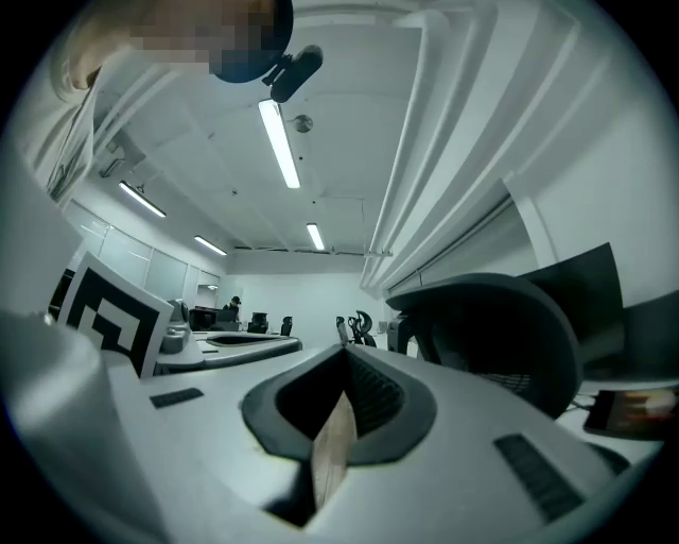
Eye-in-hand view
Farther one, point x=353, y=309 or point x=390, y=266?
point x=353, y=309
Depth ordering question: point x=254, y=295 in front of point x=238, y=154 relative to the camera?
no
What's the distance from my viewpoint to point x=445, y=207 (metres)?
1.17
From point x=254, y=295, how far is point x=445, y=207 (metres)?
5.41
How far is point x=369, y=146 from where the picture was taken (metres)?
1.78
How far back from the lens is point x=240, y=274 (metres)?
5.08
